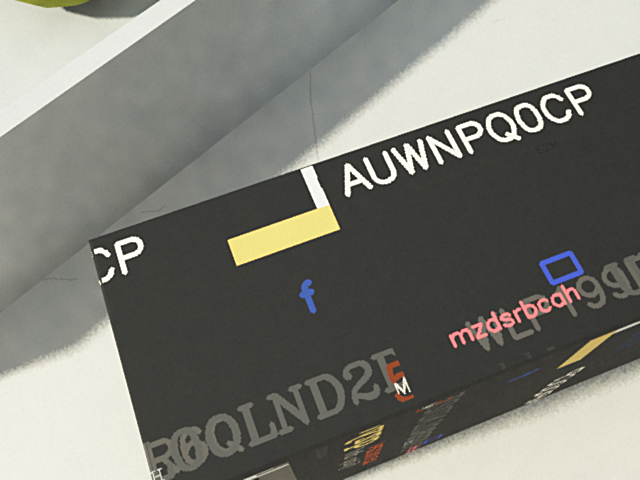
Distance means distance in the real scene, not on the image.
d(the point at (548, 114), the point at (225, 408)) = 10.7 centimetres.
closer: the point at (397, 455) or the point at (548, 114) = The point at (548, 114).
sensor-to-point at (22, 98) distance = 20.0 centimetres.
camera range to the point at (152, 79) = 22.6 centimetres.
the point at (225, 408) or the point at (62, 104) farther away = The point at (62, 104).
depth of the point at (564, 86) = 17.7 centimetres.
